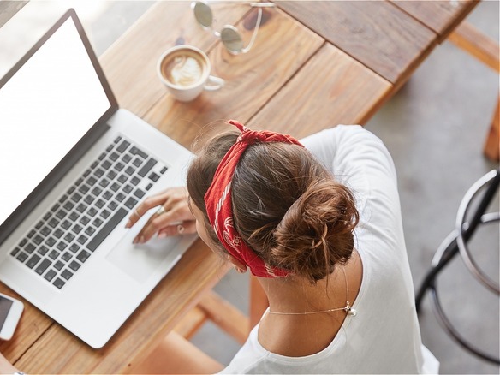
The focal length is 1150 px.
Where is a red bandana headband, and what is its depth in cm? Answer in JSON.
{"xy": [226, 207], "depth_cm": 124.5}
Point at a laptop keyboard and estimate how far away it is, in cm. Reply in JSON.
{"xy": [88, 211], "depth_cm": 156.5}
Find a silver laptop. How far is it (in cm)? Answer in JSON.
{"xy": [58, 187], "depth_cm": 157.7}
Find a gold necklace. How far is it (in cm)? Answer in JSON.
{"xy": [345, 308], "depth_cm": 134.6}
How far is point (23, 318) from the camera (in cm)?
150.7
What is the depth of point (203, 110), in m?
1.618
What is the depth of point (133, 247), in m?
1.541
